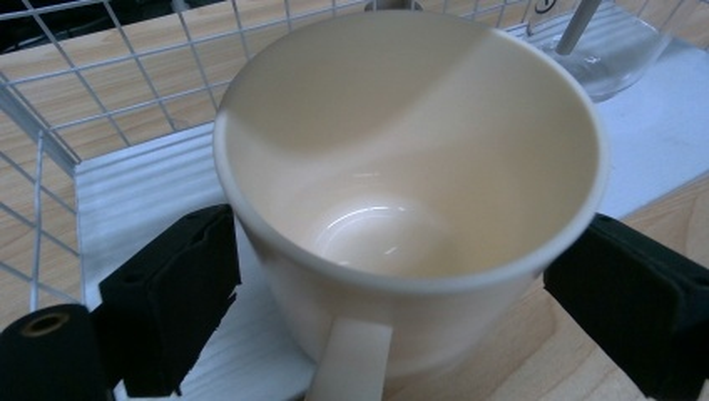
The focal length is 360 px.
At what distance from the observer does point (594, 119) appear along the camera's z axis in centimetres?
7.5

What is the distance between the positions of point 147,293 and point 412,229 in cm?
10.1

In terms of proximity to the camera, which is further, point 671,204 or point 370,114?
point 671,204

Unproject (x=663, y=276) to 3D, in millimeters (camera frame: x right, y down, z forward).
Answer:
(53, 13, 62)

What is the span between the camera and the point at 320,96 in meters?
0.101

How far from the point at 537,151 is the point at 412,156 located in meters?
0.047

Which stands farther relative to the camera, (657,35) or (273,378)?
(657,35)

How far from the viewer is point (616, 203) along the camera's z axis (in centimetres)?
17.6

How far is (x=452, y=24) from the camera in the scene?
0.093 metres

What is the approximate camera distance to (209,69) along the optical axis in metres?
0.258

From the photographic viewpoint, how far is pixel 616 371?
0.147 m

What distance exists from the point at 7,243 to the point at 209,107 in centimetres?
12.6

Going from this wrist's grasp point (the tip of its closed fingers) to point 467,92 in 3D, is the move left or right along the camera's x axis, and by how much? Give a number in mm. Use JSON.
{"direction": "right", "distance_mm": 22}

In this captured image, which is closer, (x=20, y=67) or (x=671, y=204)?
(x=671, y=204)

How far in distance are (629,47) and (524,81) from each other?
147 millimetres

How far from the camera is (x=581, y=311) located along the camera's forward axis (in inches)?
3.10

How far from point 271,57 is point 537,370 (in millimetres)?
153

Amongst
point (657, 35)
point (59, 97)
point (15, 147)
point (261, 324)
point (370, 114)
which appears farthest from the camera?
point (59, 97)

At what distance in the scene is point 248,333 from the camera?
14.2 cm

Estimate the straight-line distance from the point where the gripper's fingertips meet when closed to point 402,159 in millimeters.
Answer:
30

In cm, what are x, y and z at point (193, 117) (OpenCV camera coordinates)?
(-10.2, -5.2, 22.8)

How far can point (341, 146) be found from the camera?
12.3 centimetres

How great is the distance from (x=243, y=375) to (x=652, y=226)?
20.9 centimetres

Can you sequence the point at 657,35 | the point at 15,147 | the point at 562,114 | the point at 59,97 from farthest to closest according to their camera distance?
the point at 59,97
the point at 15,147
the point at 657,35
the point at 562,114

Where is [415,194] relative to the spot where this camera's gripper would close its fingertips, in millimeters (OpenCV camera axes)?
(14, -10, 30)

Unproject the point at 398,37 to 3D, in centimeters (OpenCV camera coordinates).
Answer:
(1.2, -4.4, 9.7)

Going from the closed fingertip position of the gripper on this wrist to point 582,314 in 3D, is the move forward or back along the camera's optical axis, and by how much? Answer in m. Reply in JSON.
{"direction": "back", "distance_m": 0.035}
